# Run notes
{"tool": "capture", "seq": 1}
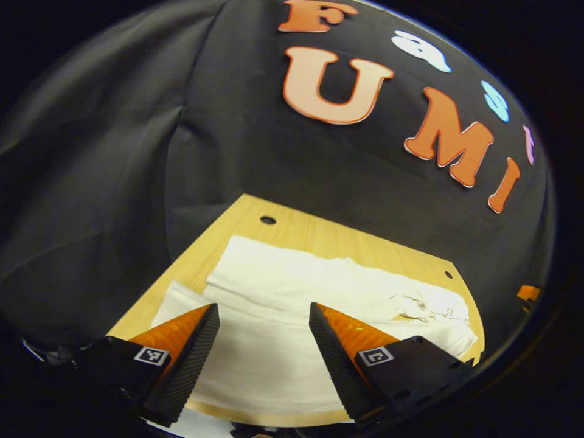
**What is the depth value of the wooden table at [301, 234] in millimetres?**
About 676 mm.

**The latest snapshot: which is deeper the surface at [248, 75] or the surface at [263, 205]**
The surface at [263, 205] is farther.

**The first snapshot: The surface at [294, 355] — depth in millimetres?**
That's 269 mm.

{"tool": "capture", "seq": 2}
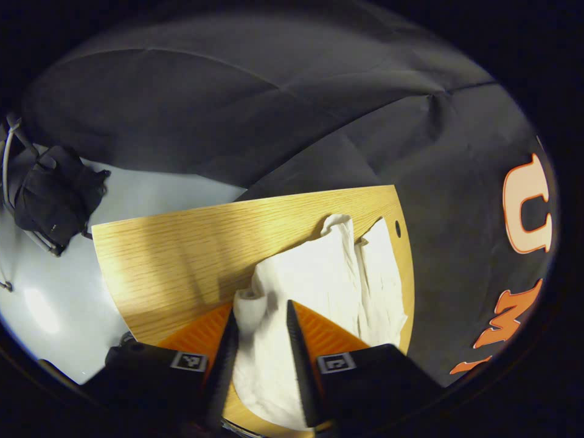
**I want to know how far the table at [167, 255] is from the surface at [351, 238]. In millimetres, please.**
Looks like 217 mm.

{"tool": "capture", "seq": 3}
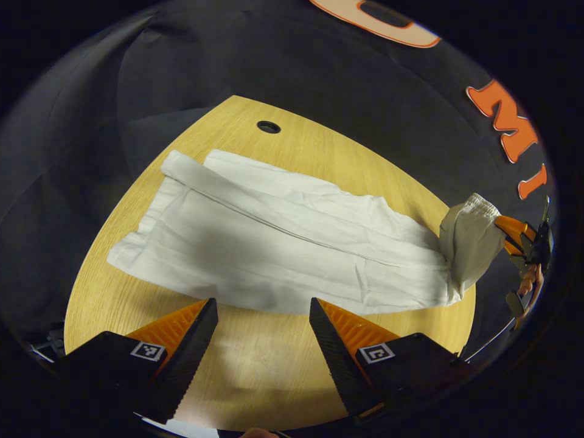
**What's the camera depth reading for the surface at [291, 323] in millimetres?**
Close to 166 mm.

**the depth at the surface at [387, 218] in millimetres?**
Looks like 306 mm.

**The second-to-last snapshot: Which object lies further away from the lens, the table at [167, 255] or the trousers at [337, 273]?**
The trousers is farther.

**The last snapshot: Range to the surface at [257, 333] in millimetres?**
Depth: 149 mm.

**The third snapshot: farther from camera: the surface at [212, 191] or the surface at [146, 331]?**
I'd go with the surface at [212, 191].

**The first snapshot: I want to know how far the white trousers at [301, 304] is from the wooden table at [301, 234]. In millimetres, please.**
It's about 322 mm.

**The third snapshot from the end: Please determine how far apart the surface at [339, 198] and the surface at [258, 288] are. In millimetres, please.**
Somewhere around 498 mm.

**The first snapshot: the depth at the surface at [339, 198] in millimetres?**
Approximately 737 mm.

